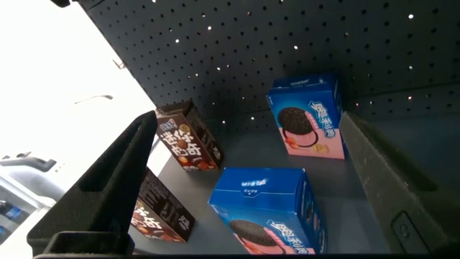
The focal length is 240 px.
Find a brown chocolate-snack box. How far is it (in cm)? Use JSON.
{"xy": [184, 134], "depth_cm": 44.7}
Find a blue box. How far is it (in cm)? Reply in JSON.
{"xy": [262, 202], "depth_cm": 22.4}
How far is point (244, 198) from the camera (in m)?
0.236
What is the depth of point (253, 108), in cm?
48.6
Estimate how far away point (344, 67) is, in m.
0.373
